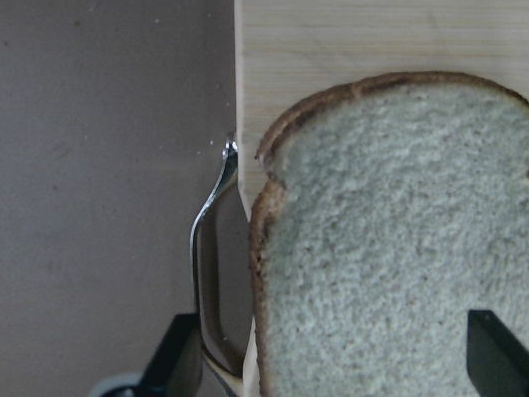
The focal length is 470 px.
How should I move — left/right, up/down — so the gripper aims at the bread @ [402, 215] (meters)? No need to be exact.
0.02m right; 0.04m up
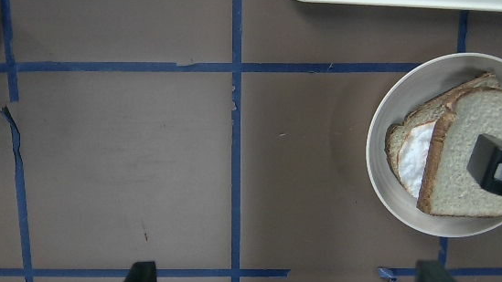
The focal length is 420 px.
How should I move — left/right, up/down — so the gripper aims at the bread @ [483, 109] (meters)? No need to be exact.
0.22m right; 0.04m up
